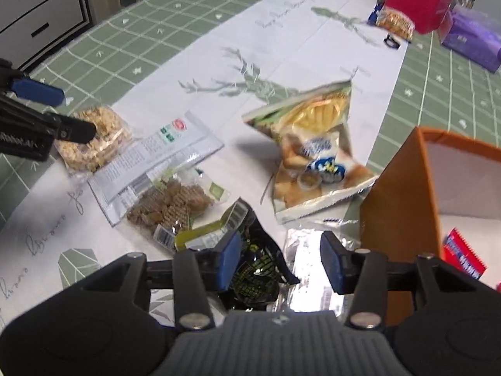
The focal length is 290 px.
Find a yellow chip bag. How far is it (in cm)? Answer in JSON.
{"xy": [319, 173], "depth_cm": 24.7}
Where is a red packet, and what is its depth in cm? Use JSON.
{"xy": [459, 255], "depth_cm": 24.0}
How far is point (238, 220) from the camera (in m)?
0.235
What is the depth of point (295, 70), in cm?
38.0
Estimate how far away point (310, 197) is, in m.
0.262
